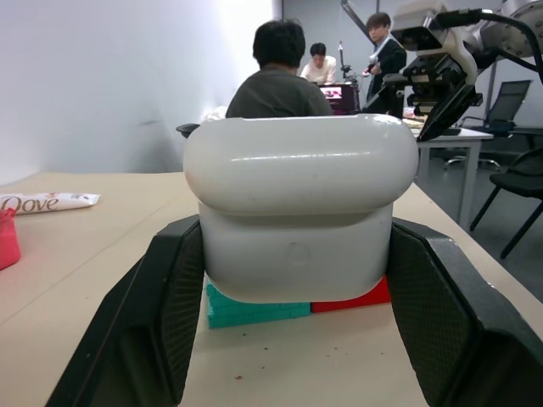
What's the grasp width for the case? Reply in plain English.
Close to 49 mm.

What's the distance from my viewpoint to the case? Reply in plain English.
About 77 mm.

